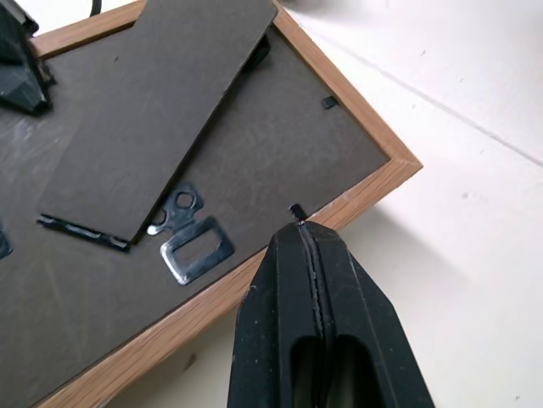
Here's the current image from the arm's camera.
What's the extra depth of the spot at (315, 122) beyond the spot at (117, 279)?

approximately 31 mm

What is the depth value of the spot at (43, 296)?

approximately 105 mm

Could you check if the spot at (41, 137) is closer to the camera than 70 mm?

no

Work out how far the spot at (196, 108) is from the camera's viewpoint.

approximately 128 mm

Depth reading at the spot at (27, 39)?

approximately 121 mm

